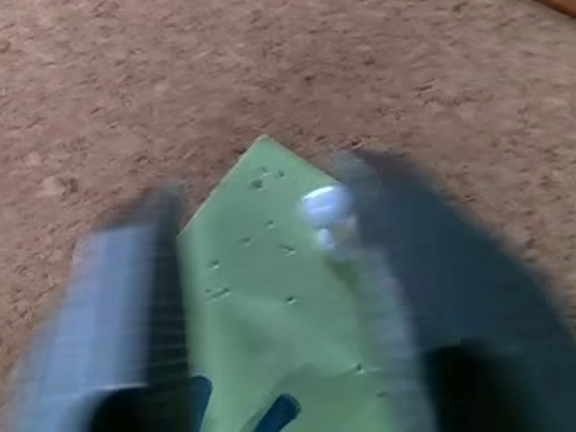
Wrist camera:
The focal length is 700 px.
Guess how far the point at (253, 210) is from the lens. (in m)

About 0.125 metres.

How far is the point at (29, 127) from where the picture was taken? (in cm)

About 13.1 centimetres.

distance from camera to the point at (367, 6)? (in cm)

About 14.5 centimetres.

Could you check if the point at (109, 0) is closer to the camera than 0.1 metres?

No.

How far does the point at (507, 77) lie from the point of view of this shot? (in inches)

About 5.4 inches.

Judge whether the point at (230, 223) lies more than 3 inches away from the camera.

Yes.

